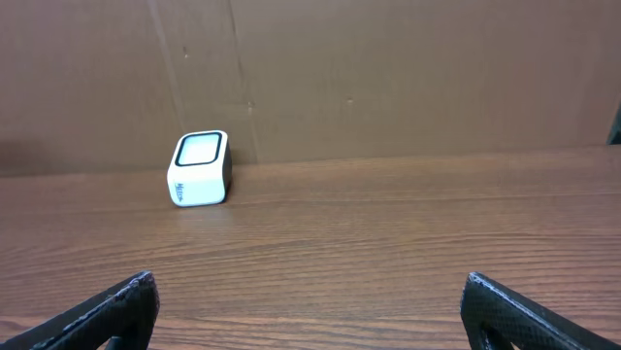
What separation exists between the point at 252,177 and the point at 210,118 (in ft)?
0.494

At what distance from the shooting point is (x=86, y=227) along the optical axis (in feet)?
1.597

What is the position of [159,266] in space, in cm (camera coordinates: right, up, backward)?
(-18.2, -11.5, -38.6)

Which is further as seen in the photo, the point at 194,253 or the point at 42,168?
the point at 42,168

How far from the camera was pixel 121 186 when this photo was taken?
2.023 feet

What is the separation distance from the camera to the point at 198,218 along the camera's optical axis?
0.482m

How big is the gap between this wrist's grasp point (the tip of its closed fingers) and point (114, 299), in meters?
0.051

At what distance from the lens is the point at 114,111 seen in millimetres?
635

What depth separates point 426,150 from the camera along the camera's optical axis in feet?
2.028

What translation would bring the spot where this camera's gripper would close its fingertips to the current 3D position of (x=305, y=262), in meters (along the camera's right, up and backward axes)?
(-0.003, -0.070, -0.274)

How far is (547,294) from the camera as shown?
0.298 metres

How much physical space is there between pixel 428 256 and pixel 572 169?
1.138 feet

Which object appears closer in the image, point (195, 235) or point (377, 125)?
point (195, 235)

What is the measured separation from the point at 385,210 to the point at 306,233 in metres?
0.122

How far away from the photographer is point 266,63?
571 mm

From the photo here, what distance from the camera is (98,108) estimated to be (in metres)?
0.635

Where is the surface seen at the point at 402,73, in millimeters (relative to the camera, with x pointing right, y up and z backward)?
(168, 178, -559)

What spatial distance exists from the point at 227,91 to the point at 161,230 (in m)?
0.284

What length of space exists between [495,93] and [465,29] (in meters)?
0.129

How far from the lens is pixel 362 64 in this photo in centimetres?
55.9

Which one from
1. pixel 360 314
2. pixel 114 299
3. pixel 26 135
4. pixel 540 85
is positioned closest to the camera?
pixel 114 299

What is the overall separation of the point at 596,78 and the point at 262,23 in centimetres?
58.3

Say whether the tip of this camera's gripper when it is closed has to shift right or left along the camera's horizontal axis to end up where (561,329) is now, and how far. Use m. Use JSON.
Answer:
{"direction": "right", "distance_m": 0.050}

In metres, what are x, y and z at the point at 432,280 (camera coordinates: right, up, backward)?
(0.130, -0.111, -0.326)

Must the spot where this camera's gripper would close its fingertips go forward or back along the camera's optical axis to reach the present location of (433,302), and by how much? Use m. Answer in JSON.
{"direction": "forward", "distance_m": 0.206}

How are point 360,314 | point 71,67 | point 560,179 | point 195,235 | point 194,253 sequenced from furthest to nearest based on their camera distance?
point 71,67, point 560,179, point 195,235, point 194,253, point 360,314
